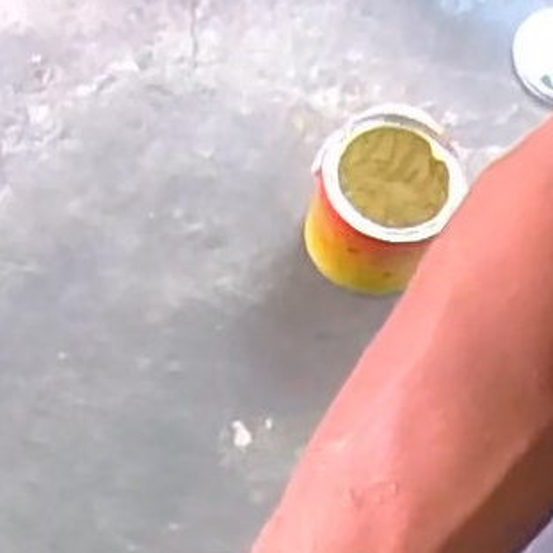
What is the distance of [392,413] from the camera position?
34.7cm

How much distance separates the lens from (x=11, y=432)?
1.27m

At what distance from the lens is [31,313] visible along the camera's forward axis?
4.308 feet

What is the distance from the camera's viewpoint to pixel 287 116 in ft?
4.78

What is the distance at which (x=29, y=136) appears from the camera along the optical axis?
1414mm

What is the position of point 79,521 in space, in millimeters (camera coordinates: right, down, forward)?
(-210, 260, 1247)

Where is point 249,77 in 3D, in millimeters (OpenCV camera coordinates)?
(-34, -258, 1484)

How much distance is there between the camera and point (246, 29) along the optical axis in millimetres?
1511

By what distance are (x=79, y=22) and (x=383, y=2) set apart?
0.41 meters

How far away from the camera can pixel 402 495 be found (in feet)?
1.11

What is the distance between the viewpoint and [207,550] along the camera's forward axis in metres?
1.26

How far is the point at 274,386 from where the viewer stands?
1.33 metres

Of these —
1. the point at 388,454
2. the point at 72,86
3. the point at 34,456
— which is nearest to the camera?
the point at 388,454

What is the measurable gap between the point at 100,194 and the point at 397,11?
484 mm

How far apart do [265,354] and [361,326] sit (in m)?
0.12

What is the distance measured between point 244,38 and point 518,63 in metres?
0.37

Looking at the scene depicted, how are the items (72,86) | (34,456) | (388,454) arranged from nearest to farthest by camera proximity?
(388,454)
(34,456)
(72,86)

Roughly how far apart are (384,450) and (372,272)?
0.99 metres

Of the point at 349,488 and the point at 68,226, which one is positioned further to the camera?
the point at 68,226

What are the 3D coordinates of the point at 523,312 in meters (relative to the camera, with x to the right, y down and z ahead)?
(0.073, 0.010, 0.347)

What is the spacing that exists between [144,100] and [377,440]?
114.8 cm

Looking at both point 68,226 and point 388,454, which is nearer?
point 388,454

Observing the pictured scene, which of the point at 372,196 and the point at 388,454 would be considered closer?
the point at 388,454
